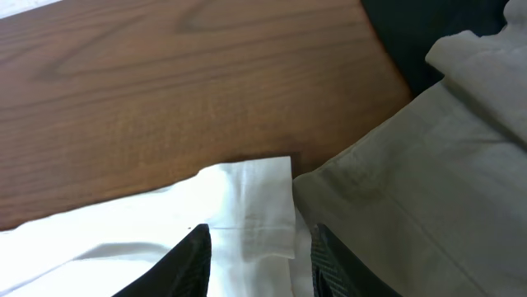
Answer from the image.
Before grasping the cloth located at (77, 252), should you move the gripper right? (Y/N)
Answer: N
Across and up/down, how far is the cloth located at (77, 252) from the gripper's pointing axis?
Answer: left 11.0 cm, down 5.2 cm
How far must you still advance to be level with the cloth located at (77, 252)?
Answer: 4.5 cm
